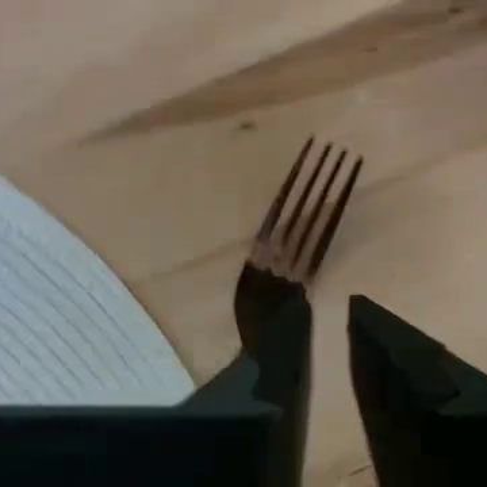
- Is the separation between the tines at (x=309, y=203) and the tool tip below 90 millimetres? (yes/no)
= Yes
